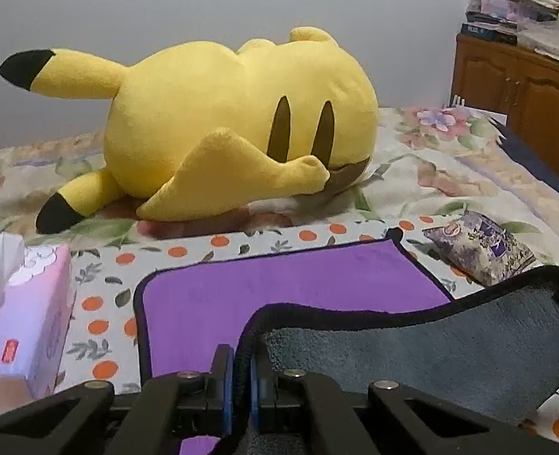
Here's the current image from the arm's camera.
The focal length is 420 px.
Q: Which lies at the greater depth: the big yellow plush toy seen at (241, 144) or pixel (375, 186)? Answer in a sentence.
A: Between the big yellow plush toy seen at (241, 144) and pixel (375, 186), the object deeper in the scene is pixel (375, 186).
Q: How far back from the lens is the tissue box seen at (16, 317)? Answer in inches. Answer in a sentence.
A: The range from the camera to the tissue box seen at (16, 317) is 9.8 inches.
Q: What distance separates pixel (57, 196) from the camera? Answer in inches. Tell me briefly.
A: The range from the camera to pixel (57, 196) is 19.9 inches.
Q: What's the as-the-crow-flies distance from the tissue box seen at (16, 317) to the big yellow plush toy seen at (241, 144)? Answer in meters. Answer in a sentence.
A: A straight line from the tissue box seen at (16, 317) to the big yellow plush toy seen at (241, 144) would be 0.283 meters long.
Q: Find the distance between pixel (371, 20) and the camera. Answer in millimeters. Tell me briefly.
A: The depth of pixel (371, 20) is 1573 millimeters.
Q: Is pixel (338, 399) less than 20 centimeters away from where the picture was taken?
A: yes
